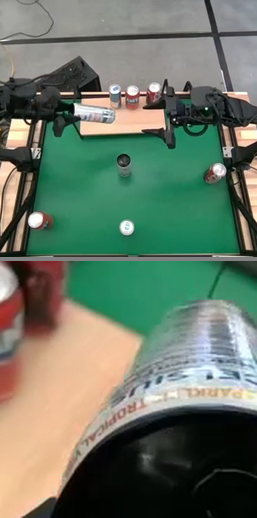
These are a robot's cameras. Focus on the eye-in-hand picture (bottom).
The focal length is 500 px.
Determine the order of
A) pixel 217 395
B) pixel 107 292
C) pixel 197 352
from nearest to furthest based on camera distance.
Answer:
pixel 217 395 < pixel 197 352 < pixel 107 292

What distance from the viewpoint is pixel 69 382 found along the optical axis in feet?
1.681

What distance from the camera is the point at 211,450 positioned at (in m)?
0.082

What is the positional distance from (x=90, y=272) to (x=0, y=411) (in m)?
0.309

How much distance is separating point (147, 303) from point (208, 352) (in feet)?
1.960

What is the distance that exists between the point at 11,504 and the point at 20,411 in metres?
0.097

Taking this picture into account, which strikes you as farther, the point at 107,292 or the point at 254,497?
the point at 107,292

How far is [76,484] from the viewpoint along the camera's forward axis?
3.36 inches

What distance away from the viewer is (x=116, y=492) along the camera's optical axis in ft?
0.279

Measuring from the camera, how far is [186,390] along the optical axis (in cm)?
8.4

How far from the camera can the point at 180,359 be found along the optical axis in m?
0.105

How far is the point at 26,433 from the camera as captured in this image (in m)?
0.462

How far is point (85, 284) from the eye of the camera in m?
0.693

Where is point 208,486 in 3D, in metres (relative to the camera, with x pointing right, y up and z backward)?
(0.013, -0.016, -0.083)

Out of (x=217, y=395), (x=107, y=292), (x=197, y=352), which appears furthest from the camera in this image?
(x=107, y=292)

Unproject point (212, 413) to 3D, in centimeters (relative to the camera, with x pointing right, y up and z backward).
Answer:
(1.4, -0.4, -8.0)

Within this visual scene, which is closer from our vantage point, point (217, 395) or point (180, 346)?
point (217, 395)

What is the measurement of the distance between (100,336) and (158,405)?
490 millimetres

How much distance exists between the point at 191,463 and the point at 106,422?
1.6cm

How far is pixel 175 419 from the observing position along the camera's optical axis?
3.20 inches

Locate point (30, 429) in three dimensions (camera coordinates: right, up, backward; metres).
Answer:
(-0.090, -0.037, -0.466)
